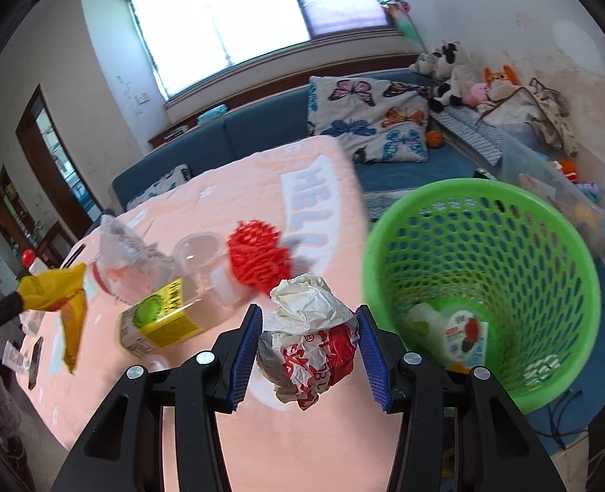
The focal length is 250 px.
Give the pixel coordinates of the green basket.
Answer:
[553, 310]

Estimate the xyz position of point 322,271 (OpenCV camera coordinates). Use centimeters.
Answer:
(2.0, 2.5, 24.8)

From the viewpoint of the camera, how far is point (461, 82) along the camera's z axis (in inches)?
28.65

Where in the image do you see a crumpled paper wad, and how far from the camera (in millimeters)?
(310, 342), 93 millimeters

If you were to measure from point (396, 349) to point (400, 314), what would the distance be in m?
0.288

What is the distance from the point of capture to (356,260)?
24.3 centimetres

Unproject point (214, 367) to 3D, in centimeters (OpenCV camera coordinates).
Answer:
(-3.0, 4.1, 7.3)

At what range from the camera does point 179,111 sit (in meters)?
1.722

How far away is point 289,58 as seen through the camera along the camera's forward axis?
1.465 m

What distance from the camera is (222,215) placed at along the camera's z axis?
397 millimetres

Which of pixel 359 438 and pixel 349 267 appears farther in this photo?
pixel 349 267

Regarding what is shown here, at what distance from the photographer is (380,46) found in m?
1.342

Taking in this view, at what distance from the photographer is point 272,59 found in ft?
4.829

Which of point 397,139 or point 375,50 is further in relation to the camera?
point 375,50

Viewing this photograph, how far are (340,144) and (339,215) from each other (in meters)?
0.247

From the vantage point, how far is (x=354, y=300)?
21.1cm

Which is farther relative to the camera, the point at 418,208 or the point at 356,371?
the point at 418,208

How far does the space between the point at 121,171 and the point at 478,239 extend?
2143mm

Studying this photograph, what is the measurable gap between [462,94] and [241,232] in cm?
112.4
